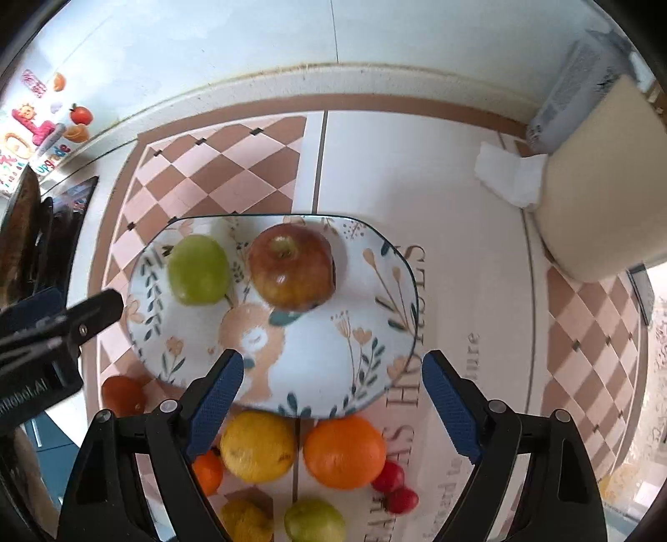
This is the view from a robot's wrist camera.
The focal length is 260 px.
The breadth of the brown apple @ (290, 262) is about 6 cm.
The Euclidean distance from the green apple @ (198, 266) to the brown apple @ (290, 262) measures 8 cm.
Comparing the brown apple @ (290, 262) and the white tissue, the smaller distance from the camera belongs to the brown apple.
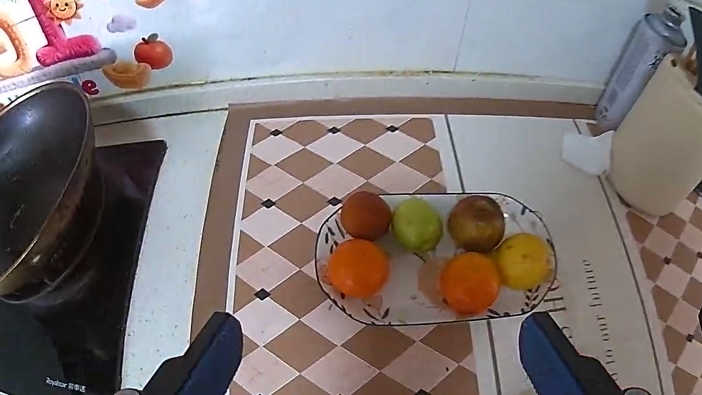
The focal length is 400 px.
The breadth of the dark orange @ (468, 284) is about 6 cm.
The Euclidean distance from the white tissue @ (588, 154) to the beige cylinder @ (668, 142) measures 14 cm.
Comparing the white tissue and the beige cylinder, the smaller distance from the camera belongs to the beige cylinder.
